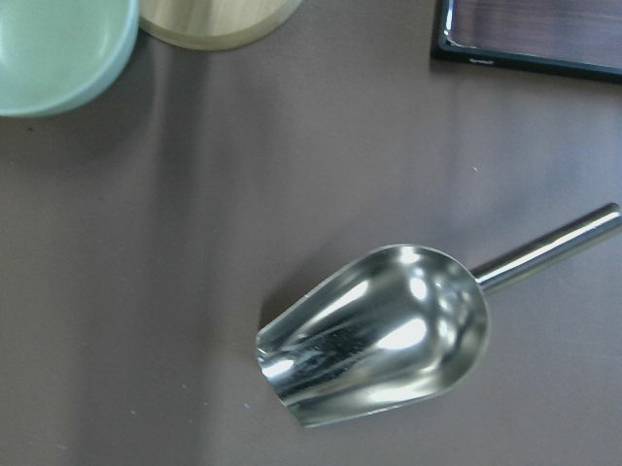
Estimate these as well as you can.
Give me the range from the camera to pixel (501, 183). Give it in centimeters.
Approximately 31.5 centimeters.
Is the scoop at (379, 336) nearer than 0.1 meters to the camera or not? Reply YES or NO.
NO.
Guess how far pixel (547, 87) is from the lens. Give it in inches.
Approximately 12.5 inches.
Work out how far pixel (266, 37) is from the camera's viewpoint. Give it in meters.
Approximately 0.306 meters.
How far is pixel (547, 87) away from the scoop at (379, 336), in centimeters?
Approximately 21.2 centimeters.
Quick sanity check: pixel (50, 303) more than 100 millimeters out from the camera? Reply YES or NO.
YES.
